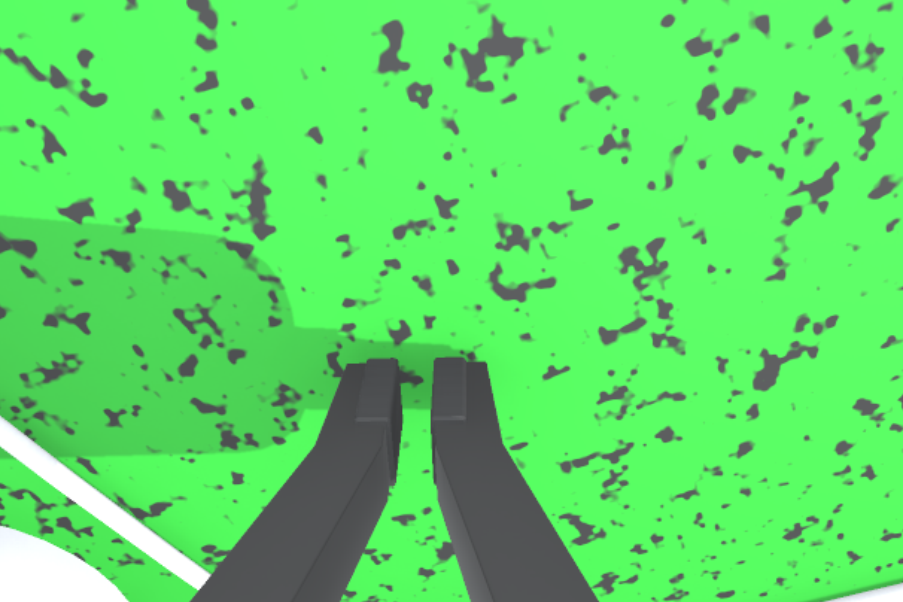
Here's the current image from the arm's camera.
Q1. Should the jaws be shifted right to match up with the spot at (791, 419)? Format: JSON
A1. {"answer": true}

Q2. Is the spot at (766, 465) sitting left or right of the fingertips? Format: JSON
A2. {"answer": "right"}

Q3. Seen from my wrist camera, is the spot at (791, 419) above or below my line, and how far? I need it in mm. Format: JSON Count up as positive.
A3. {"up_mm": -13}

Q4. Tell me how far into the scene the spot at (791, 419) sits, measured from the camera. I need it in mm. Format: JSON
A4. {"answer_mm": 147}

Q5. How far ahead of your fingertips is the spot at (766, 465), counting only the way the gripper faces? I need it in mm. Format: JSON
A5. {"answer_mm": 5}

